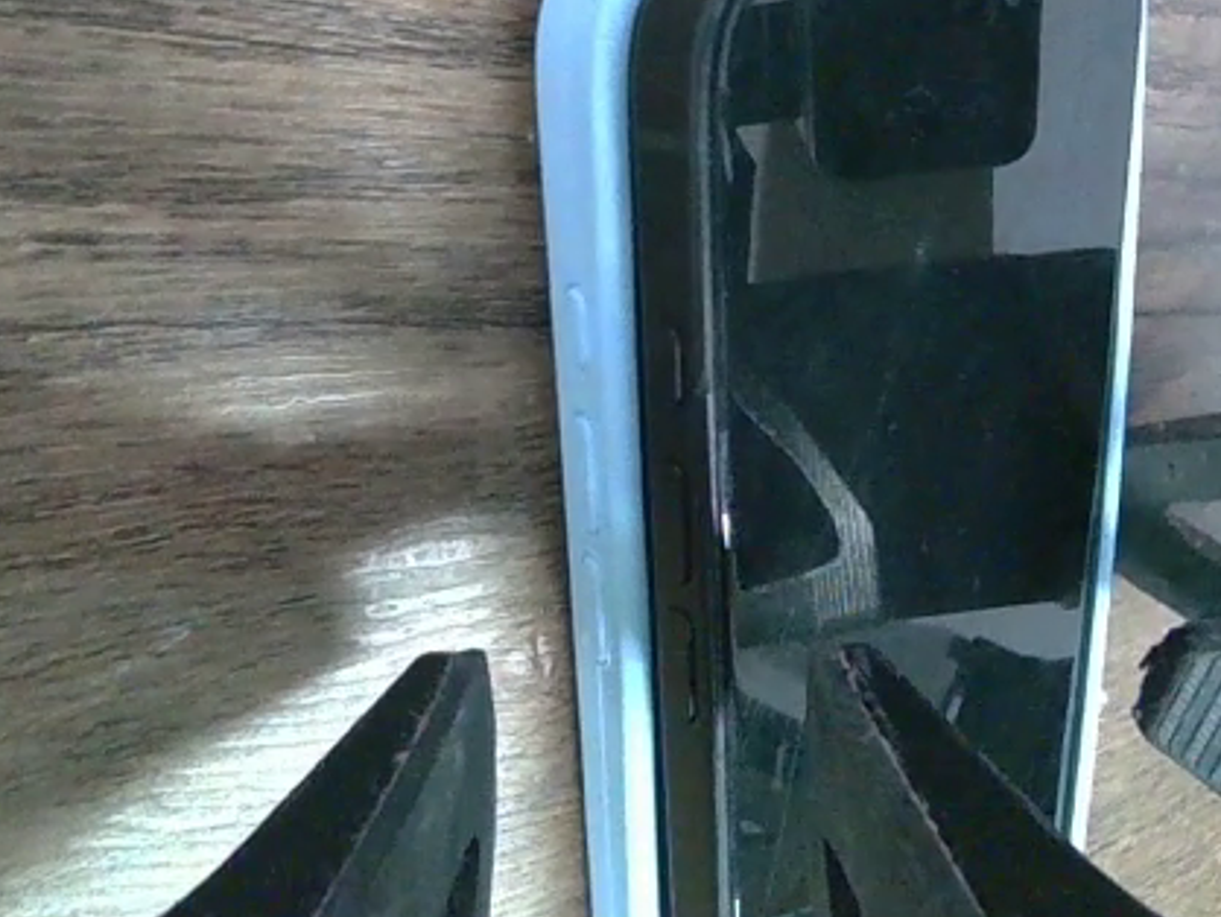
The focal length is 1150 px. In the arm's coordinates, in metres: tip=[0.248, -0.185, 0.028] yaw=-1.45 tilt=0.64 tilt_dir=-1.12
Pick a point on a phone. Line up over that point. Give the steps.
Phone: pixel (842, 106)
Going straight down, the gripper lands at: (549, 634)
Gap right in the picture ≈ 0.024 m
Gap up in the picture ≈ 0.048 m
Picture right, in the arm's axes = (cos(yaw), sin(yaw)) = (cos(-1.45), sin(-1.45)) = (0.121, -0.993)
Picture up, in the arm's axes = (-sin(yaw), cos(yaw)) = (0.993, 0.121)
Move = gap right × picture right + gap up × picture up = 0.024 × (0.121, -0.993) + 0.048 × (0.993, 0.121) = (0.051, -0.018) m
New position = tip + move = (0.248, -0.185) + (0.051, -0.018) = (0.299, -0.203) m
Distance to move = √(0.051² + (-0.018)²) = 0.054 m
Already lined up (within 0.02 m)? 0.054 ≥ 0.02, so no
